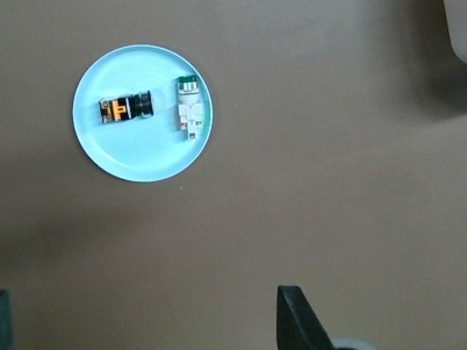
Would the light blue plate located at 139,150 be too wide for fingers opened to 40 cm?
no
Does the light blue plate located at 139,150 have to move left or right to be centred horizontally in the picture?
right
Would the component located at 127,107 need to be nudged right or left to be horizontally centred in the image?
right
